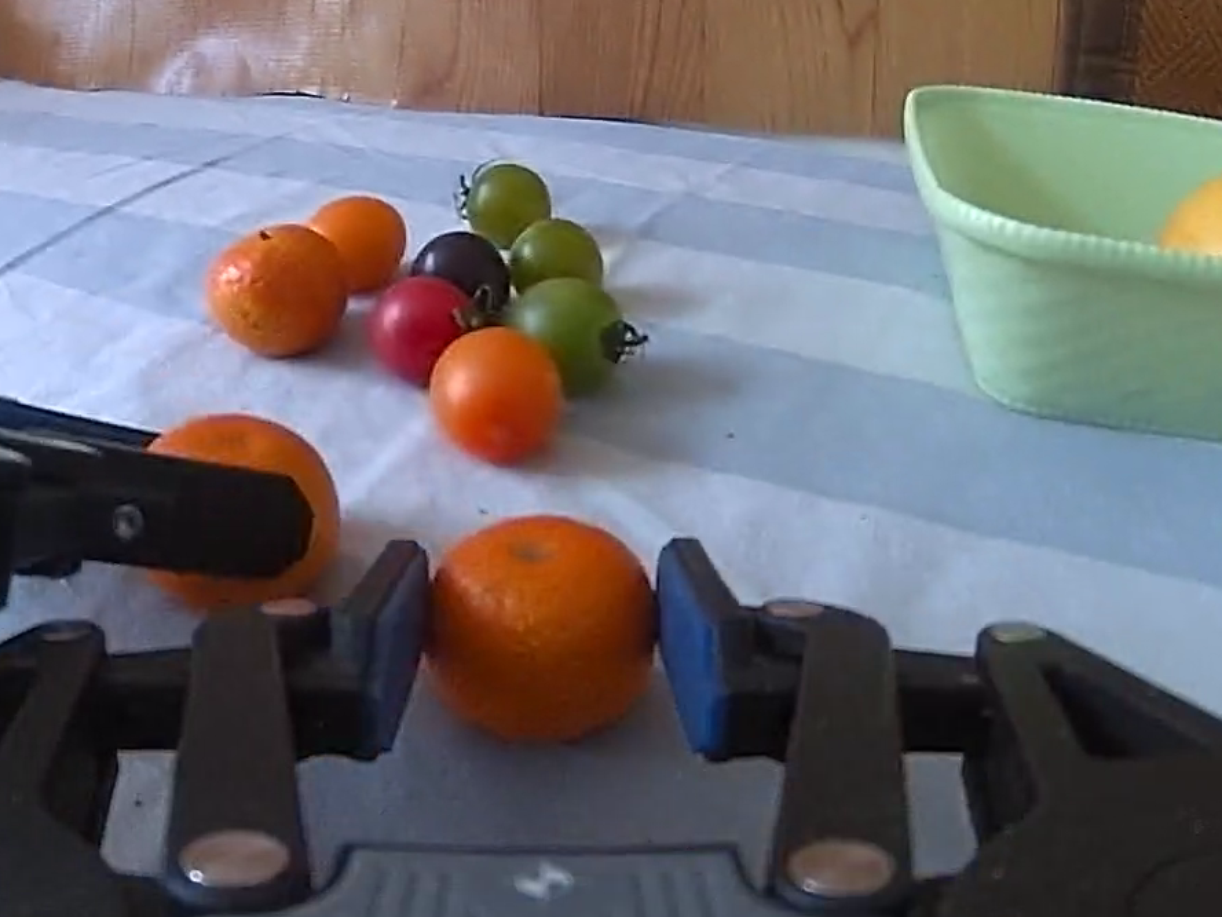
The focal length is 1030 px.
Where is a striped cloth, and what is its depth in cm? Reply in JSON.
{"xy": [81, 205], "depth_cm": 40.9}
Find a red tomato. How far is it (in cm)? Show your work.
Location: (419, 317)
Opposite edges: (384, 364), (449, 282)
Size in the image = √((449 - 384)² + (364 - 282)²) = 105 px
Actual size ≈ 2.7 cm
Depth = focal length · actual size / size in the image = 1030 · 2.7 / 105 = 26.5 cm
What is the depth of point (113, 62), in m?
0.661
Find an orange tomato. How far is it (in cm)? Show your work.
Location: (494, 386)
Opposite edges: (437, 363), (556, 423)
Size in the image = √((556 - 437)² + (423 - 363)²) = 133 px
Actual size ≈ 3.0 cm
Depth = focal length · actual size / size in the image = 1030 · 3.0 / 133 = 23.2 cm
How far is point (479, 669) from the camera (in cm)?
13.7
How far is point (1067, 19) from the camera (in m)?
0.414
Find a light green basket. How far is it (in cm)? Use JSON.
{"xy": [1045, 198], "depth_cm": 34.7}
